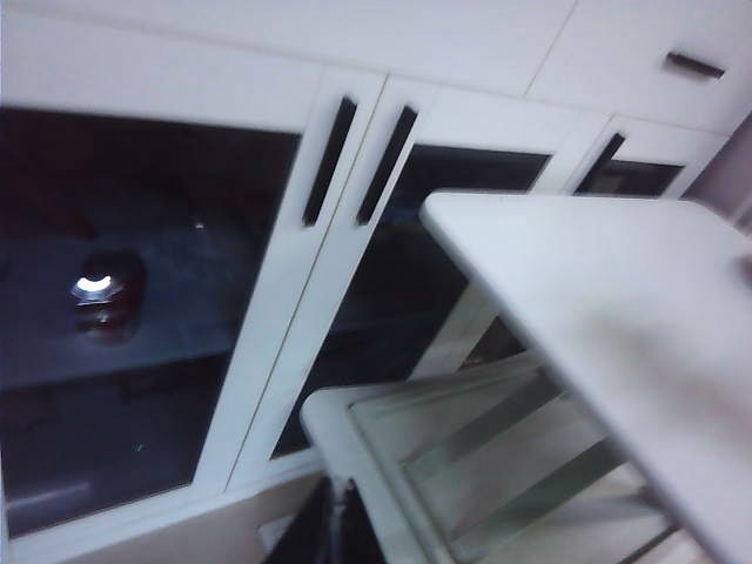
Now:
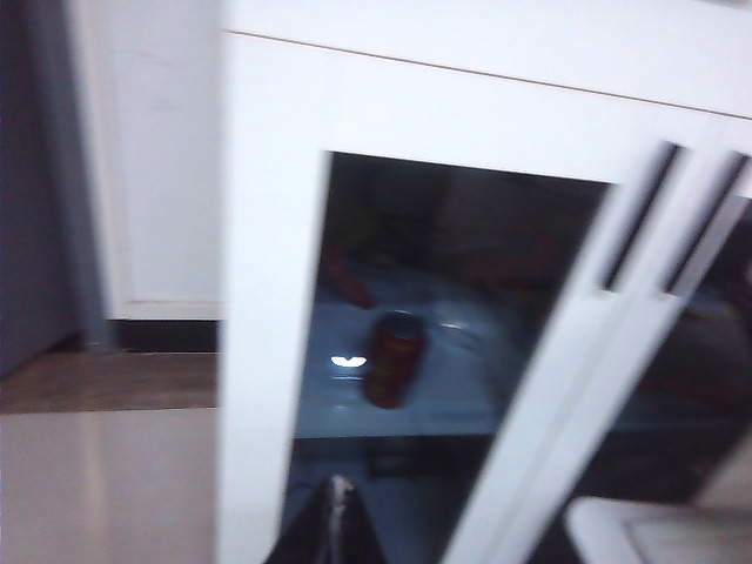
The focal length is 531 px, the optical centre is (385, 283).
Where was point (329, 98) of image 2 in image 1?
out of view
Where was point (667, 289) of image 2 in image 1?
[358, 220]
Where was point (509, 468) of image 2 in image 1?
[246, 378]
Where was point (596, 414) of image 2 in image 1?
[317, 324]
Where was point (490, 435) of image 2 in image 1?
[228, 352]
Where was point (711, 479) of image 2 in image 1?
[419, 357]
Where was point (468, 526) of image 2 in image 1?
[216, 431]
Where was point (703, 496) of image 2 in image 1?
[414, 370]
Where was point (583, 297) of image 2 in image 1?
[289, 233]
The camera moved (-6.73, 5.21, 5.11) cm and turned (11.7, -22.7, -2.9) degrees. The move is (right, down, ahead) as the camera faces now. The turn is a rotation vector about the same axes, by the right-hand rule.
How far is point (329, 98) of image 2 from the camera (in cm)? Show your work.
Match in image 1: out of view, so can't triangulate
Depth by eye ≈ 38.2 cm
